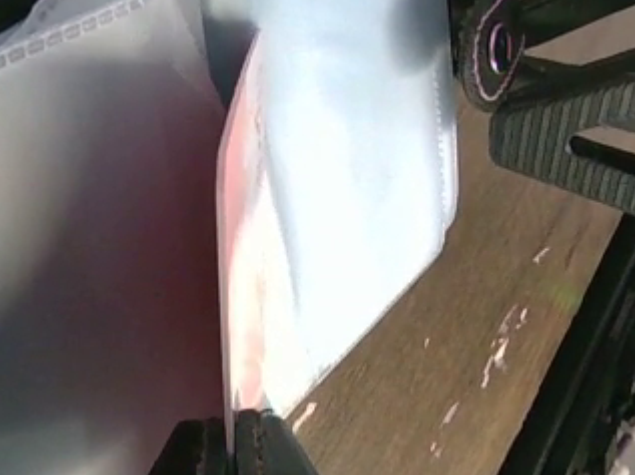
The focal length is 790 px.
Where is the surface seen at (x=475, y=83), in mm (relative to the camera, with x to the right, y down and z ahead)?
(30, -29, 152)

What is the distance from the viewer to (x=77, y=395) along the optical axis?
0.097 metres

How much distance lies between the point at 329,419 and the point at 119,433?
0.089 meters

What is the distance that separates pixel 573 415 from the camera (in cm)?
39.4

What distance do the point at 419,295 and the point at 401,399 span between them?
0.099 feet

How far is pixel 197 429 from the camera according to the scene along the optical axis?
8.7 centimetres

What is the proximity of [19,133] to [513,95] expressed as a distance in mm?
115

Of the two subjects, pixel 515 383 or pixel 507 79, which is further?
pixel 515 383

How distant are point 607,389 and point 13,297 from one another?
0.383 meters

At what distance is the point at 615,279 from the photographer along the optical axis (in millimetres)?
412

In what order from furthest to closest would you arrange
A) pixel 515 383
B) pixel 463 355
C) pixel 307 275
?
pixel 515 383, pixel 463 355, pixel 307 275

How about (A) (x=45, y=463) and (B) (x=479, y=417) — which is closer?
(A) (x=45, y=463)

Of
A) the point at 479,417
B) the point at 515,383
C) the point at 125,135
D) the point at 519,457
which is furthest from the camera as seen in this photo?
the point at 519,457

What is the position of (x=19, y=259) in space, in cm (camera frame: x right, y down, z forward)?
(-3.2, 0.2, 8.2)

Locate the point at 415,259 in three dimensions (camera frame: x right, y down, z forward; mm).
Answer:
(21, 5, 175)

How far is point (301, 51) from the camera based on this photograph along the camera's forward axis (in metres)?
0.122

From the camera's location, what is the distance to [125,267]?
0.320 feet

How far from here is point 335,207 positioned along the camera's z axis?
0.142 m

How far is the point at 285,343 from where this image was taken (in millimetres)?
139

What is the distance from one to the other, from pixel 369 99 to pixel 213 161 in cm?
4.3

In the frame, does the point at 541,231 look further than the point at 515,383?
No

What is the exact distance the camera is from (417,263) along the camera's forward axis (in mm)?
176

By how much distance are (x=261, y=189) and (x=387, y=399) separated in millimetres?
112
